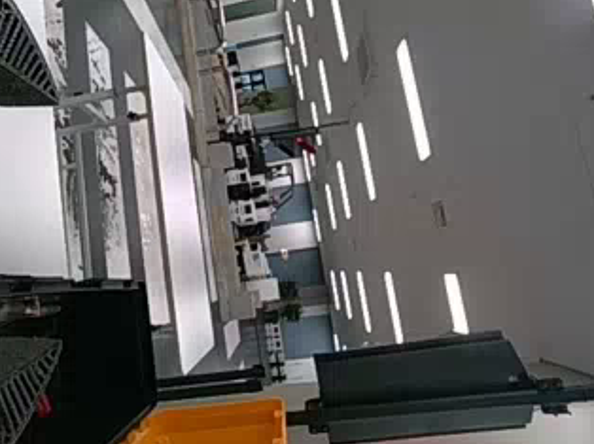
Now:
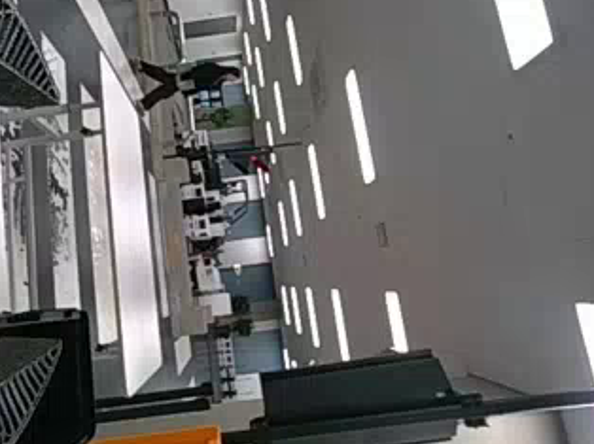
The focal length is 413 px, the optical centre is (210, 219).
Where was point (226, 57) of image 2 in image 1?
[267, 38]
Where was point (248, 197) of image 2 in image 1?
[294, 181]
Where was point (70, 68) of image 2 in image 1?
[114, 57]
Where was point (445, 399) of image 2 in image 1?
[519, 384]
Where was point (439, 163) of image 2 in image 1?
[505, 134]
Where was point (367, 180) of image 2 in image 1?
[422, 157]
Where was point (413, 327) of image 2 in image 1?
[474, 312]
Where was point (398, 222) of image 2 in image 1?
[457, 199]
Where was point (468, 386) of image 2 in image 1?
[542, 371]
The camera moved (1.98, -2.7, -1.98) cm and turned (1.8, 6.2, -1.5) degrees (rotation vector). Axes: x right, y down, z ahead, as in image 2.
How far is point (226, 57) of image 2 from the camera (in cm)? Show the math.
Match in image 1: (267, 38)
Lens distortion: small
Corrected for the turn = (267, 38) rotated by (-1.8, -6.2, 1.5) degrees = (226, 56)
Parallax in y = 56 − 57 = -1 px, too small to triangulate
Estimated depth ≈ 1104.7 cm
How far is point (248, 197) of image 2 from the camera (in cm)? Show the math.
Match in image 1: (294, 181)
Lens distortion: small
Corrected for the turn = (294, 181) rotated by (-1.8, -6.2, 1.5) degrees = (249, 196)
Parallax in x = 249 − 248 = 1 px, too small to triangulate
Estimated depth ≈ 1128.1 cm
